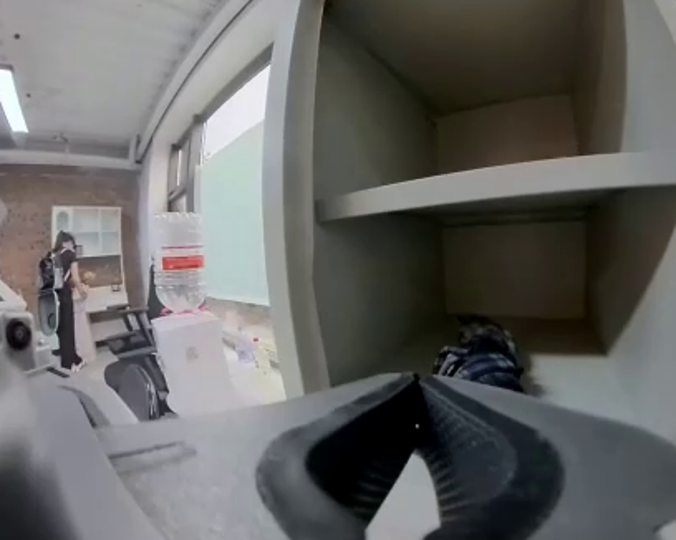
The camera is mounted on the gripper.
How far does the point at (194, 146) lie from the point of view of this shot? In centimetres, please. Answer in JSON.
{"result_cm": 250.7}
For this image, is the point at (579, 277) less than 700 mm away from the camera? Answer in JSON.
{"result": true}
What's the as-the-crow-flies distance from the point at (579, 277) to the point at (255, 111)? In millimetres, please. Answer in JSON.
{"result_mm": 2134}
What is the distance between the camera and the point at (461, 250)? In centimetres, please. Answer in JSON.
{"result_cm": 47.7}
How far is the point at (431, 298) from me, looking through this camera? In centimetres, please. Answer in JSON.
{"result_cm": 45.2}
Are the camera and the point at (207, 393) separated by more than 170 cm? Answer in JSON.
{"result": false}
